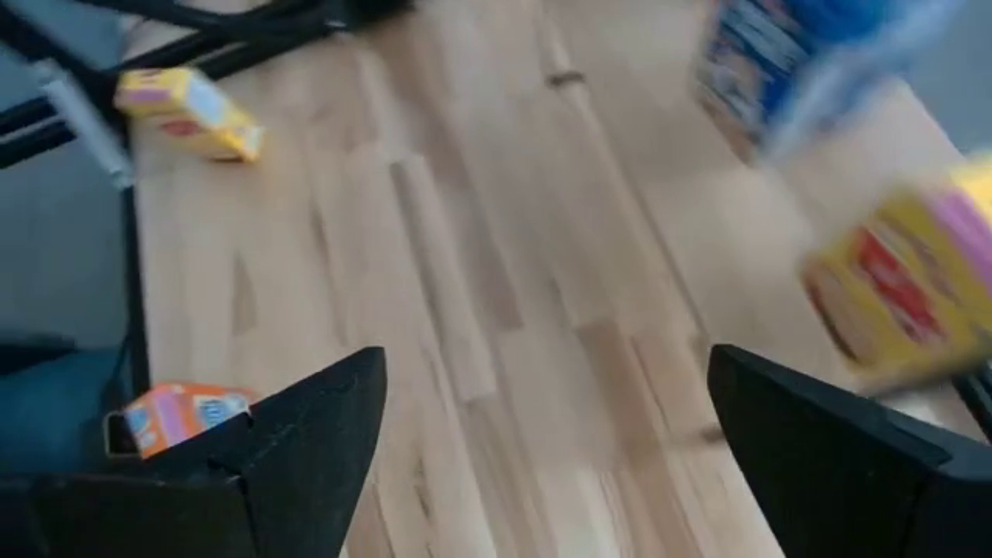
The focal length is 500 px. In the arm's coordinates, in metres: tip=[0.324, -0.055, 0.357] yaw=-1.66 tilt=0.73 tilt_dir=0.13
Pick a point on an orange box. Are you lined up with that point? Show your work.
Orange box: pixel (180, 408)
Going straight down, the gripper lands at: (595, 439)
Error right in the picture ≈ -0.321 m
Error up in the picture ≈ 0.017 m
Picture right, in the arm's axes = (cos(yaw), sin(yaw)) = (cos(-1.66), sin(-1.66)) = (-0.089, -0.996)
Picture up, in the arm's axes = (-sin(yaw), cos(yaw)) = (0.996, -0.089)
Move = error right × picture right + error up × picture up = -0.321 × (-0.089, -0.996) + 0.017 × (0.996, -0.089) = (0.046, 0.318) m
New position = tip + move = (0.324, -0.055) + (0.046, 0.318) = (0.370, 0.263) m
Length of the move = √(0.046² + 0.318²) = 0.321 m
Lined up (within 0.02 m)? 0.321 ≥ 0.02, so no
